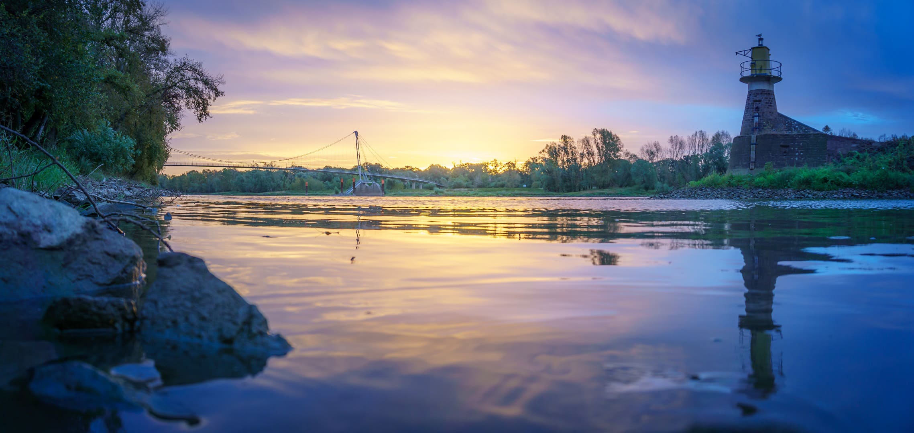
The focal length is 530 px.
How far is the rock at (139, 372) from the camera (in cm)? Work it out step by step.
Opposite edges: (109, 372), (155, 363)
True size ≈ 16.5 cm
Size in the image = √((155 − 109)² + (372 − 363)²) = 47 px
Distance from the camera = focal length × true size ÷ size in the image = 530 × 16.5 ÷ 47 = 186.1 cm
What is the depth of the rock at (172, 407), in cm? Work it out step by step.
Opposite edges: (146, 398), (200, 423)
True size ≈ 18.1 cm
Size in the image = √((200 − 146)² + (423 − 398)²) = 60 px
Distance from the camera = focal length × true size ÷ size in the image = 530 × 18.1 ÷ 60 = 159.9 cm
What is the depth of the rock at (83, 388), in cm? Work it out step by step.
Opposite edges: (27, 383), (141, 405)
True size ≈ 36.5 cm
Size in the image = √((141 − 27)² + (405 − 383)²) = 116 px
Distance from the camera = focal length × true size ÷ size in the image = 530 × 36.5 ÷ 116 = 166.8 cm
